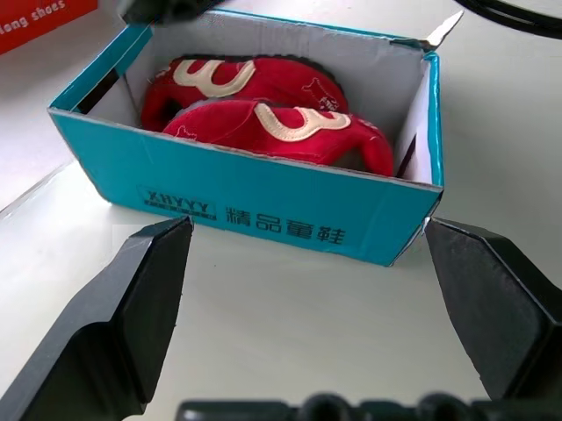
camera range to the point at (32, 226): 0.24 meters
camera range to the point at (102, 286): 0.07 meters
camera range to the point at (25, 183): 0.26 meters
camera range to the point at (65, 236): 0.24 meters
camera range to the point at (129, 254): 0.07 meters
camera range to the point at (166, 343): 0.08 meters
